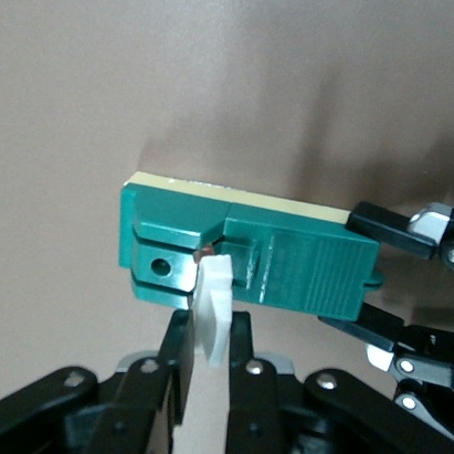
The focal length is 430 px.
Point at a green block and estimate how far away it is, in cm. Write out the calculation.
Location: (296, 257)
Endpoints: (121, 233), (382, 280)
Apparent size = √((382 - 121)² + (280 - 233)²) = 265 px
Physical size ≈ 11.8 cm
Depth = focal length × physical size / apparent size = 430 × 11.8 / 265 = 19.1 cm
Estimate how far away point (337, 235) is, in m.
0.178
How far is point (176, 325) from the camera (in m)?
0.149
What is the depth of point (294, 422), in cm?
10.7
